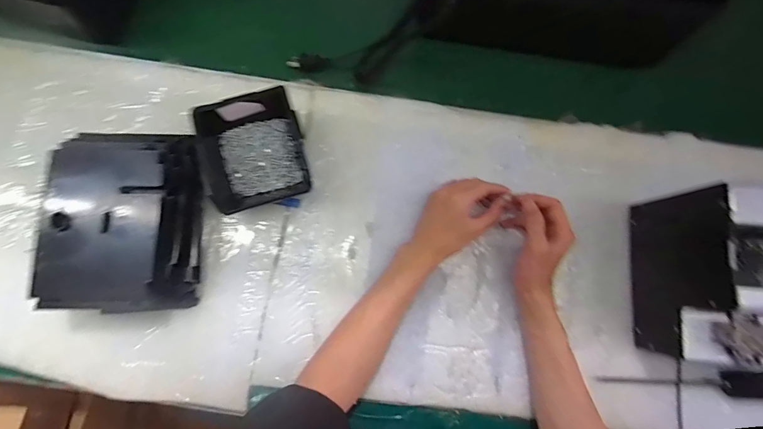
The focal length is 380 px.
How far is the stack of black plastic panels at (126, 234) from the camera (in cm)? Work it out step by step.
Edges: (116, 134), (116, 313)
Physical span ≈ 21.2 cm
Apparent span = 313 - 134 = 179 px
Distance from the camera = focal length × physical span / apparent span = 380 × 21.2 / 179 = 45.0 cm
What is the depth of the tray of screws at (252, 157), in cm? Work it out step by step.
Edges: (237, 95), (265, 204)
Physical span ≈ 14.1 cm
Apparent span = √((265 - 237)² + (204 - 95)²) = 113 px
Distance from the camera = focal length × physical span / apparent span = 380 × 14.1 / 113 = 47.4 cm
